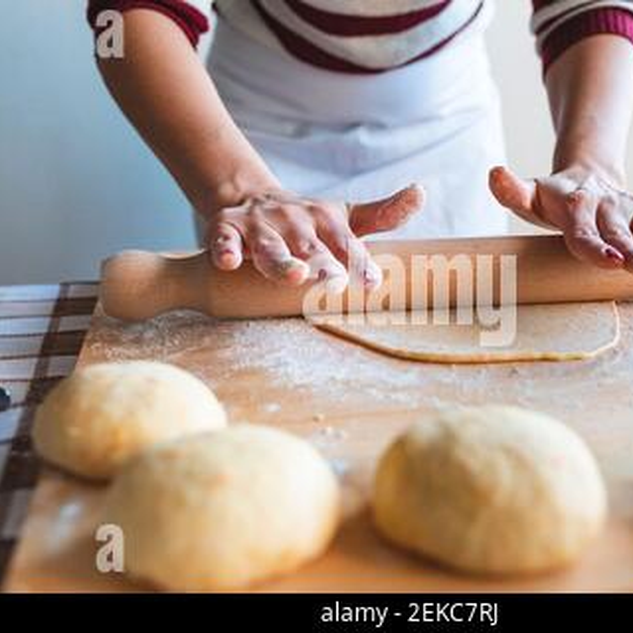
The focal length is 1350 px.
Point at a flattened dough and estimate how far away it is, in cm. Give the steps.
Location: (465, 339)
Edges: (319, 327), (616, 331)
Size in pixels = √((616 - 319)² + (331 - 327)²) = 297 px
Physical size ≈ 18.9 cm
Distance from the camera = focal length · physical size / size in pixels = 1350 · 18.9 / 297 = 85.9 cm
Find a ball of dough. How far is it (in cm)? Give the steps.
Location: (491, 491)
Edges: (374, 485), (606, 499)
Size in pixels = √((606 - 374)² + (499 - 485)²) = 232 px
Physical size ≈ 10.7 cm
Distance from the camera = focal length · physical size / size in pixels = 1350 · 10.7 / 232 = 62.3 cm
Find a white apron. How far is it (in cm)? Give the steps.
Location: (374, 127)
Edges: (212, 76), (501, 163)
Size in pixels = √((501 - 212)² + (163 - 76)²) = 302 px
Physical size ≈ 25.3 cm
Distance from the camera = focal length · physical size / size in pixels = 1350 · 25.3 / 302 = 113.1 cm
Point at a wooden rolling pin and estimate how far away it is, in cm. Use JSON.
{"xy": [535, 279], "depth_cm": 91.9}
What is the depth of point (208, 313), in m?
0.893
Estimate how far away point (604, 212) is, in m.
0.924
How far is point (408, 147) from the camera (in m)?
1.148
